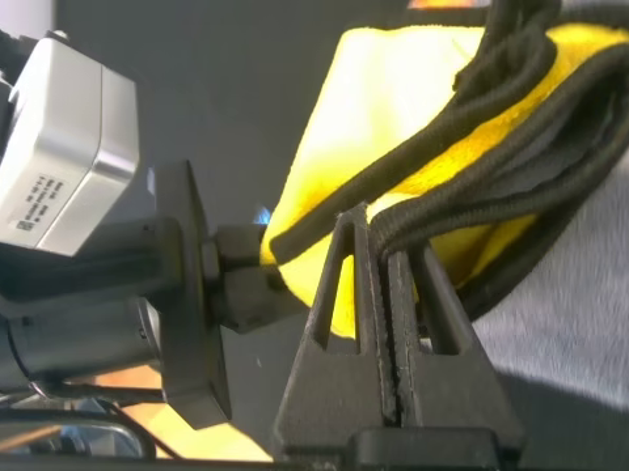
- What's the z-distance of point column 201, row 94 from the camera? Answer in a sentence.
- Its depth is about 45.1 cm.
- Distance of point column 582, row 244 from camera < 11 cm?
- No.
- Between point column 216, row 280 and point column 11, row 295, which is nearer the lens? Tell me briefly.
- Point column 11, row 295, it seems.
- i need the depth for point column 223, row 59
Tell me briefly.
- About 42.7 cm.
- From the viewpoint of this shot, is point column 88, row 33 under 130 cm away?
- Yes.
